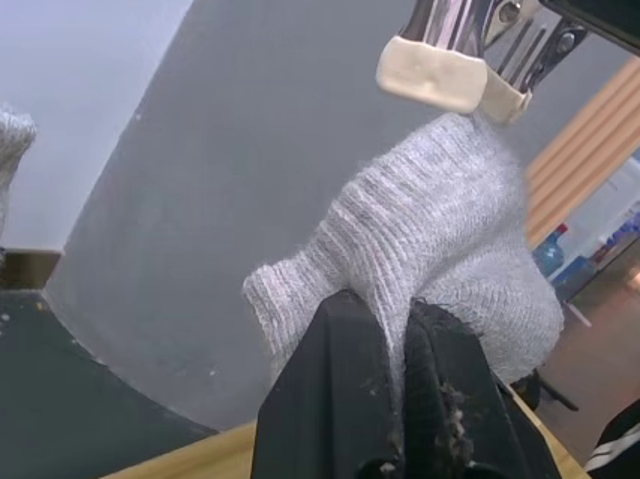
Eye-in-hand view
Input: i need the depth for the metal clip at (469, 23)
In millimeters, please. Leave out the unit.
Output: 107
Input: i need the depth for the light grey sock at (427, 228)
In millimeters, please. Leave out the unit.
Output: 98
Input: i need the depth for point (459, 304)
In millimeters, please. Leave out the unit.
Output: 104
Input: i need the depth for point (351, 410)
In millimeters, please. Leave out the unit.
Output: 65
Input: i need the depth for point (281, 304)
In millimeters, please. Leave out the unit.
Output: 100
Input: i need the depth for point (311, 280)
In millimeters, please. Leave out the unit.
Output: 102
